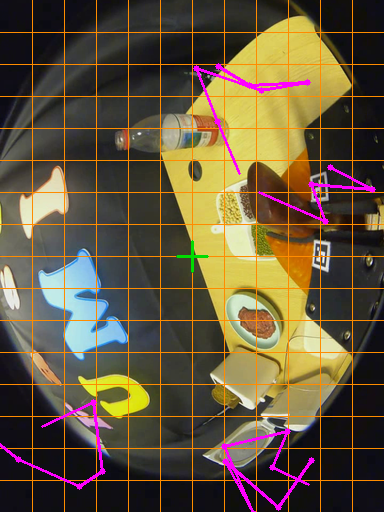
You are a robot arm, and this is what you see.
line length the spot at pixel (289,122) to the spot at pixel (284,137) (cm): 2.4
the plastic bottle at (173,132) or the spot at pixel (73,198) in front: plastic bottle at (173,132)
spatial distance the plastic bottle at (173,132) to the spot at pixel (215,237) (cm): 27.2
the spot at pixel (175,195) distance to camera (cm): 48.0
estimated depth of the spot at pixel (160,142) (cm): 19.0
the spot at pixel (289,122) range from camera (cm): 14.2
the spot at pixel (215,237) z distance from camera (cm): 41.1
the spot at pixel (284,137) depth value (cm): 16.1
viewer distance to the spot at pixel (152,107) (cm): 39.0
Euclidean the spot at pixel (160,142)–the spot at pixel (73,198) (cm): 39.1
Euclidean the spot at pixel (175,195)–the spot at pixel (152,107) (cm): 32.9
